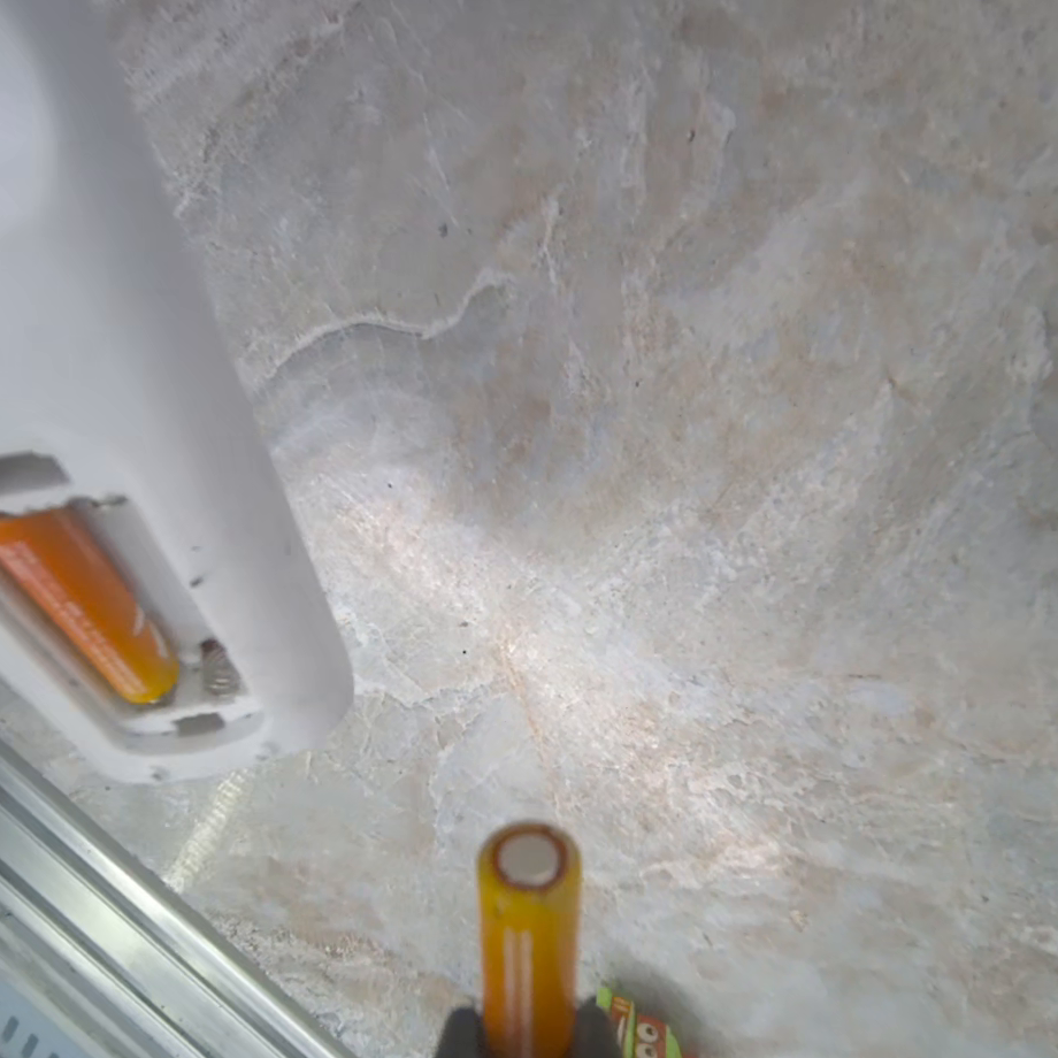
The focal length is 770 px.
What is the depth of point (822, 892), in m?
0.212
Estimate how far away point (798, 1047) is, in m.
0.227
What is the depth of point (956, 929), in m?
0.205
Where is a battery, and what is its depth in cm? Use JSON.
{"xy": [43, 545], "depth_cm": 9.8}
